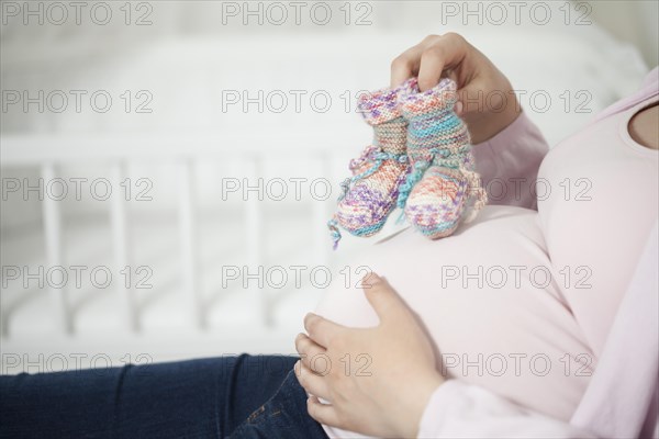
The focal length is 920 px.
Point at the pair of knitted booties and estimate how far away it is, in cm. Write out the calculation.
Location: (412, 166)
Endpoints: (372, 234), (443, 80)
Apparent span = √((443 − 372)² + (234 − 80)²) = 170 px
True span ≈ 12.5 cm
Depth = focal length × true span ÷ apparent span = 920 × 12.5 ÷ 170 = 67.6 cm
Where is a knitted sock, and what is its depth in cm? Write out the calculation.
Location: (375, 169)
Endpoints: (357, 235), (395, 88)
Apparent span = √((395 − 357)² + (235 − 88)²) = 152 px
True span ≈ 11.5 cm
Depth = focal length × true span ÷ apparent span = 920 × 11.5 ÷ 152 = 69.6 cm
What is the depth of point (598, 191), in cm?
66.2
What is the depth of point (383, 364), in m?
0.632
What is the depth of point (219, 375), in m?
0.814
